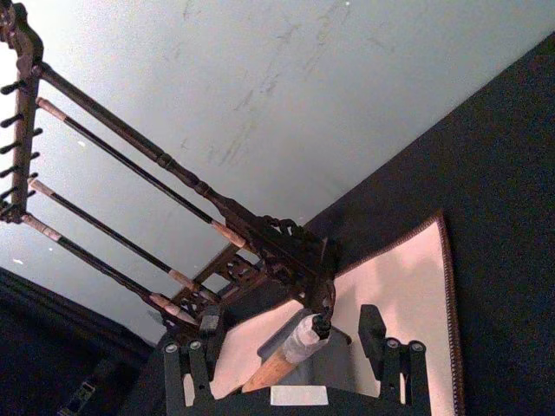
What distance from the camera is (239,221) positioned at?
1.051 ft

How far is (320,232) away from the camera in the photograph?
0.465 metres

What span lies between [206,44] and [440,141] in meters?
0.277

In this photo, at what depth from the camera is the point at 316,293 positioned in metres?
0.327

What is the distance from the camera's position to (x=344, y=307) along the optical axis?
0.306 meters

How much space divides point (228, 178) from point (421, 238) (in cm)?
32.3

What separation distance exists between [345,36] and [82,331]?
1.094 metres

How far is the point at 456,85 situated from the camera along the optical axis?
13.62 inches

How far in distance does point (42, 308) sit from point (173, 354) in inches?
43.93

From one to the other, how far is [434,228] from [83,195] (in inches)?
24.90

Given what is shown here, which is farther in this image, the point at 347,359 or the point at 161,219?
the point at 161,219

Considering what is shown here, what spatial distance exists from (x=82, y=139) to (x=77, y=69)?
0.416ft

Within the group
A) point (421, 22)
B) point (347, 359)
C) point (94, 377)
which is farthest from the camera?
point (94, 377)

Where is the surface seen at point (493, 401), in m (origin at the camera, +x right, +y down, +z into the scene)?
(0.103, 0.092, 0.160)

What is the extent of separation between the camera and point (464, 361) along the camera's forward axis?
0.604 ft

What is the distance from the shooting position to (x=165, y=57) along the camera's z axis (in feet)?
1.362

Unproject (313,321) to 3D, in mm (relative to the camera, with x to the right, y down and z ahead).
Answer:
(17, 50, 152)

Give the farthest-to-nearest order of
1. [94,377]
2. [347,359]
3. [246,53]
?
1. [94,377]
2. [246,53]
3. [347,359]

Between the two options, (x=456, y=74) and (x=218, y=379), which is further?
(x=218, y=379)

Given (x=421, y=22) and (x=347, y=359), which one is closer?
(x=347, y=359)

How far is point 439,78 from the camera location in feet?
1.137

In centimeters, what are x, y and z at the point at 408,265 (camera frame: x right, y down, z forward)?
(10.3, 4.4, 26.3)

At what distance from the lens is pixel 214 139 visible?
48.0 cm
